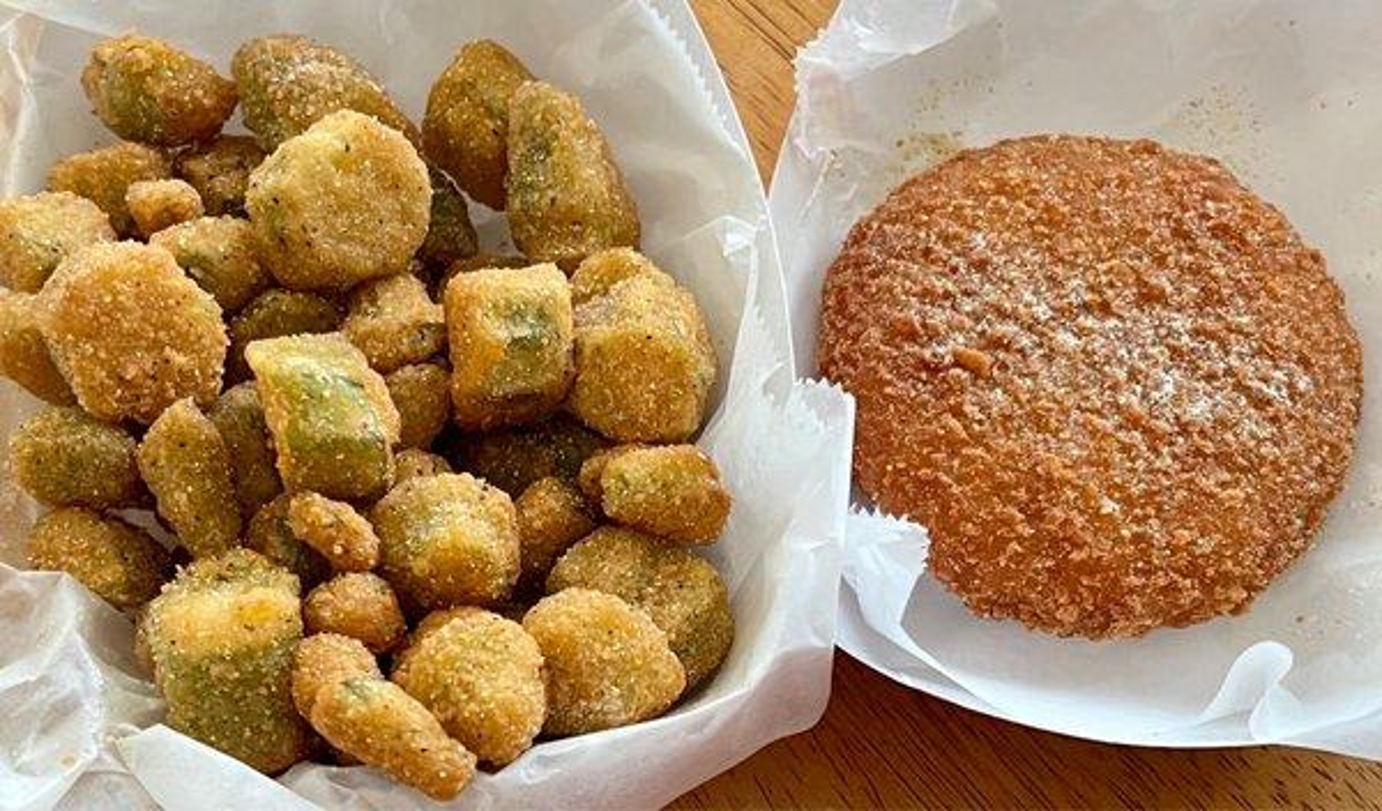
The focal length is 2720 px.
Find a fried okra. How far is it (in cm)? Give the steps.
Position in the image: (231, 657)
Edges: (208, 558), (256, 768)
Span in pixels = √((256 - 208)² + (768 - 558)²) = 215 px
Real span ≈ 3.4 cm
Distance from the camera = focal length × real span / span in pixels = 2720 × 3.4 / 215 = 43.0 cm
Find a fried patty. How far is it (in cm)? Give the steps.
Position in the image: (1095, 381)
Edges: (851, 233), (1320, 519)
Span in pixels = √((1320 - 851)² + (519 - 233)²) = 549 px
Real span ≈ 10.1 cm
Distance from the camera = focal length × real span / span in pixels = 2720 × 10.1 / 549 = 50.0 cm
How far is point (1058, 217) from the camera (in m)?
0.51
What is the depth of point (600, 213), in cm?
48.2
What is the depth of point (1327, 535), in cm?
50.6
